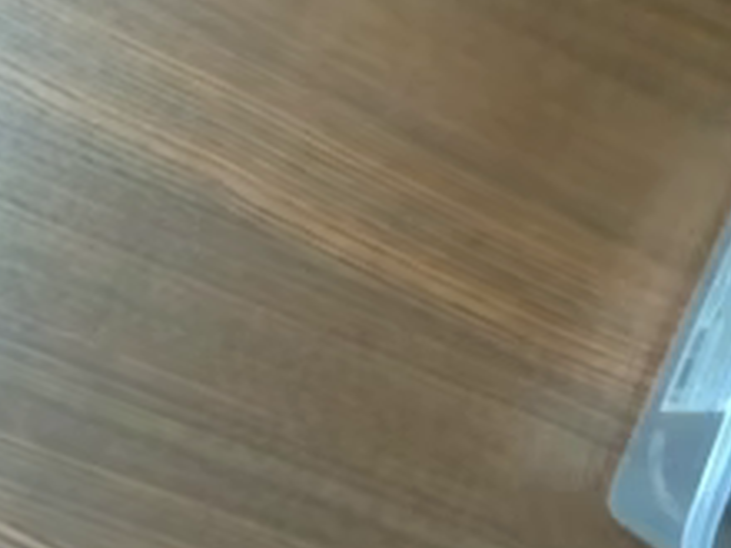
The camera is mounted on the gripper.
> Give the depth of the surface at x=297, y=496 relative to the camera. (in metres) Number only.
0.352
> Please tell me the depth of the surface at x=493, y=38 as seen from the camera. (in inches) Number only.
14.6
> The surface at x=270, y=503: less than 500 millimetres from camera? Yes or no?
Yes.
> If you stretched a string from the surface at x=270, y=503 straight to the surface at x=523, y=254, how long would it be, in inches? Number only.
4.7
